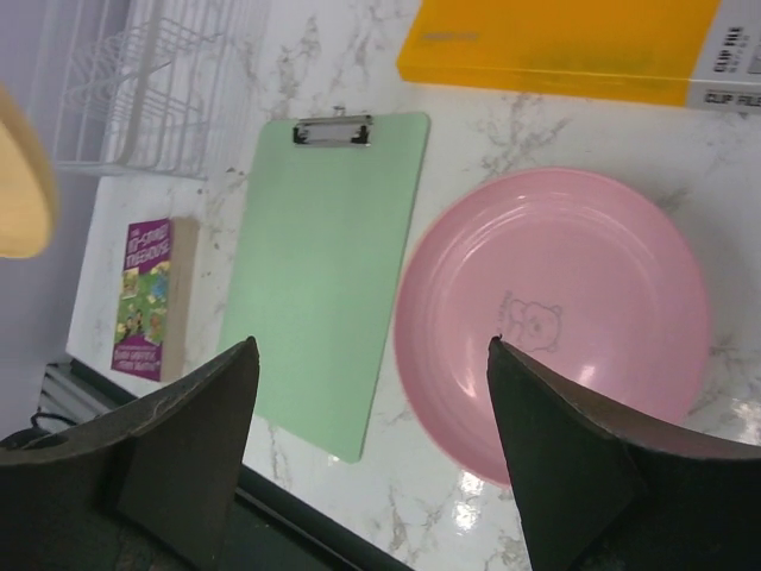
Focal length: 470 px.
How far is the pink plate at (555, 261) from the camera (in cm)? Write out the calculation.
Physical span: about 19.7 cm
Opposite edges: (398, 369), (694, 261)
Span in pixels = sqrt((694 - 398)^2 + (369 - 261)^2) = 315 px
Depth = focal length * physical span / span in pixels = 470 * 19.7 / 315 = 29.4 cm
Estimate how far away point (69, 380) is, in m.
0.73
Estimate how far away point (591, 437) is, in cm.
7.7
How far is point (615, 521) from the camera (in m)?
0.07
